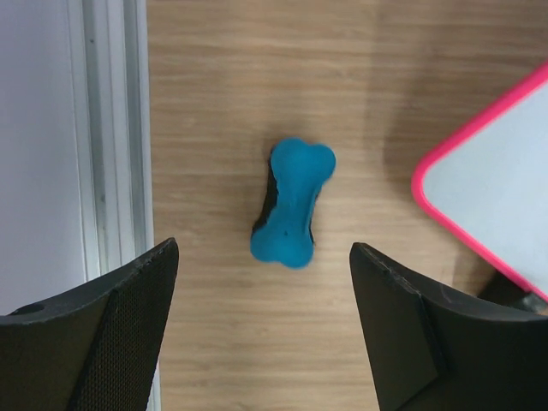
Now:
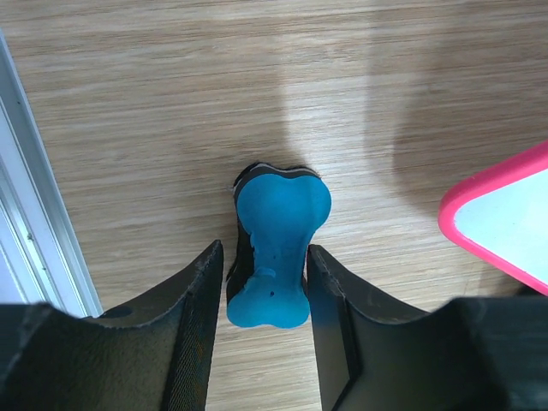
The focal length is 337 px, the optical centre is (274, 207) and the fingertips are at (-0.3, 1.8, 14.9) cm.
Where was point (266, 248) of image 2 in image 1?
[287, 193]
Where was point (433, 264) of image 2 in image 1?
[415, 244]
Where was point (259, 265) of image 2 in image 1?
[280, 205]
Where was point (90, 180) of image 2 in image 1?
[172, 137]
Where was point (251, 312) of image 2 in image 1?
[268, 247]
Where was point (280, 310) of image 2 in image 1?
[290, 250]
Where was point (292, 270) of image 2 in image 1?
[303, 214]
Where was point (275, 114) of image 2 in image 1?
[303, 109]
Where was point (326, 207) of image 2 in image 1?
[331, 167]
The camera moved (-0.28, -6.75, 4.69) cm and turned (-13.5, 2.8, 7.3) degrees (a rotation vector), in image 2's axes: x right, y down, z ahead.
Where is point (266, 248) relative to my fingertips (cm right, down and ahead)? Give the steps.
Same point in image 1: (287, 193)
Lens distortion: small
With the camera's turn undone = (287, 193) rotated by (13.5, -2.8, -7.3) degrees = (264, 111)
Shift in y = 111 - 248 = -137 px
Pixels from centre = 111 - 207 = -96 px
Depth = (focal length * move down - pixels from centre * move ahead) / shift = (337 * (-6.75) - (-96) * 4.69) / (-137) = (-2274.75 - (-450.24)) / (-137) = -1824.51 / (-137) = 13.3 cm
Right of the camera = (x - centre x) * depth / focal length = (266 - 274) * 13.3 / 337 = -0.3 cm
Down from the camera = (y - centre y) * depth / focal length = (248 - 207) * 13.3 / 337 = 1.6 cm
Offset = (right, down, depth) - fingertips = (-0.3, 1.6, 13.3) - (-0.3, 1.8, 14.9) = (0.0, -0.2, -1.6) cm
Between the fingers? maybe
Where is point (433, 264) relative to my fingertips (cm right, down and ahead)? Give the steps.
Same point in image 1: (415, 244)
Lens distortion: small
With the camera's turn undone = (415, 244) rotated by (13.5, -2.8, -7.3) degrees = (396, 147)
Shift in y = 147 - 264 = -117 px
Pixels from centre = 147 - 207 = -60 px
Depth = (focal length * move down - pixels from centre * move ahead) / shift = (337 * (-6.75) - (-60) * 4.69) / (-117) = (-2274.75 - (-281.4)) / (-117) = -1993.35 / (-117) = 17.0 cm
Right of the camera = (x - centre x) * depth / focal length = (433 - 274) * 17.0 / 337 = 8.0 cm
Down from the camera = (y - centre y) * depth / focal length = (264 - 207) * 17.0 / 337 = 2.9 cm
Offset = (right, down, depth) - fingertips = (8.0, 2.9, 17.0) - (-0.3, 1.8, 14.9) = (8.3, 1.1, 2.1) cm
Between the fingers? no
